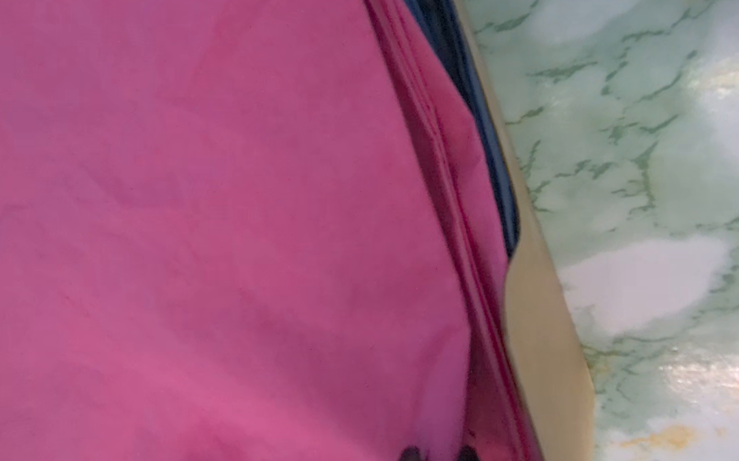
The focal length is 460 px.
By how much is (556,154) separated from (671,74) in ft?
0.10

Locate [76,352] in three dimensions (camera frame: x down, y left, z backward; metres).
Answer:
(0.029, 0.075, -0.135)

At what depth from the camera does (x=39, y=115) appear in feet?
0.39

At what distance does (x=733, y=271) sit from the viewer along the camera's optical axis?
10.1 cm

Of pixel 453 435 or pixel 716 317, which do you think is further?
pixel 716 317

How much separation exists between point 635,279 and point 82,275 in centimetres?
14.0

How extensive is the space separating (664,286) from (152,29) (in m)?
0.13

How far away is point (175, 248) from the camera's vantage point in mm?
111

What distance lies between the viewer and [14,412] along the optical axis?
6.05 inches

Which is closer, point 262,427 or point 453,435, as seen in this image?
point 453,435

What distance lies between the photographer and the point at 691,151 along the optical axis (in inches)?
3.80

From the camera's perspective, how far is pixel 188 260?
0.11 meters

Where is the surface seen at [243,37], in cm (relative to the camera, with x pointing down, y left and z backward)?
(-3.6, 2.4, -9.4)

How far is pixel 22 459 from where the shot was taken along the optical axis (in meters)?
0.16

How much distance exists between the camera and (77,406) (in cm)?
14.0

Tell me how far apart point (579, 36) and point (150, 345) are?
0.404ft

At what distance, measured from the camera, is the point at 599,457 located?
13.5cm

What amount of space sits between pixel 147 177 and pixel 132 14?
32 millimetres

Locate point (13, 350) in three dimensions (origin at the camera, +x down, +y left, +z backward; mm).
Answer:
(31, 97, -146)

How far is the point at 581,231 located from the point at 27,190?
139mm

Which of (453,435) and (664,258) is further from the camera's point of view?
(664,258)
